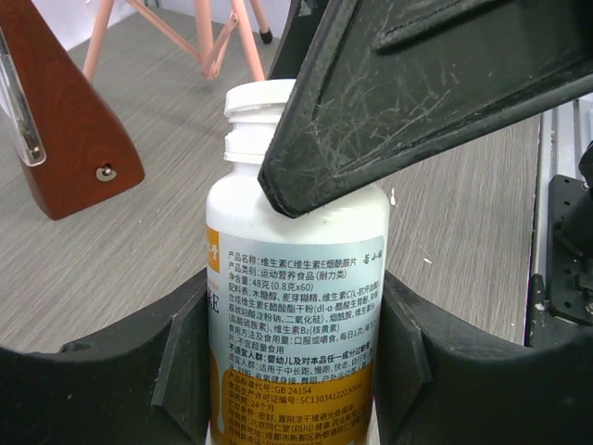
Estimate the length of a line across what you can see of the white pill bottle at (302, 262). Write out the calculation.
Physical span ≈ 4.7 cm
Edges: (208, 262), (384, 262)
Span in pixels = 384 − 208 = 176 px
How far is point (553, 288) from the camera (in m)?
0.373
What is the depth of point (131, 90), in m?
0.564
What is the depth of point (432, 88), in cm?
7.9
